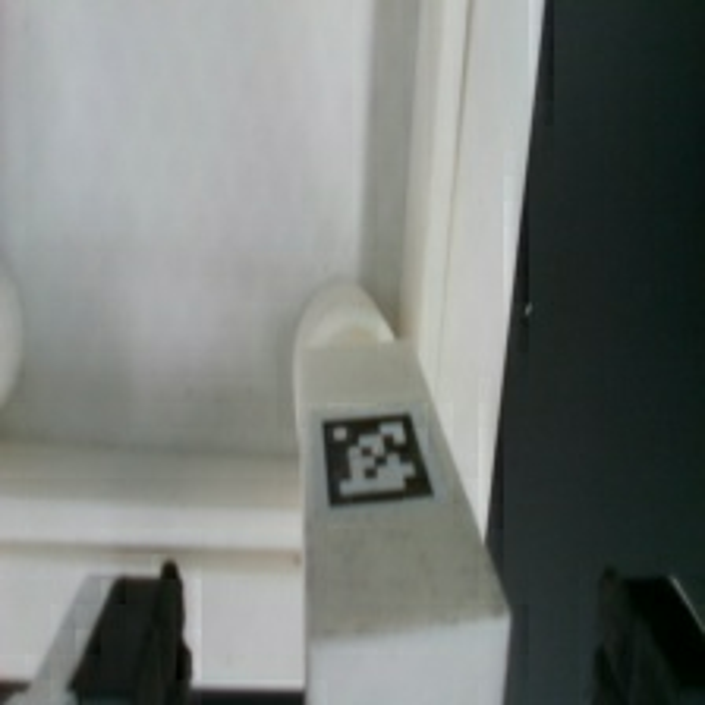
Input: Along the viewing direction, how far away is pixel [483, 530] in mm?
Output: 156
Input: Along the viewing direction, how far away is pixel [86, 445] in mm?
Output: 155
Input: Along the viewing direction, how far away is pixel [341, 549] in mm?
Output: 83
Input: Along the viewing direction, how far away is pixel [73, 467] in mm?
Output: 144
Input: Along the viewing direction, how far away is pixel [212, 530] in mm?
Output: 139
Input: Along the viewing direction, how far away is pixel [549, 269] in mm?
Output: 179
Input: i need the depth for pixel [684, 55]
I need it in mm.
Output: 177
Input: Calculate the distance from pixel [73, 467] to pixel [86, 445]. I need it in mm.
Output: 12
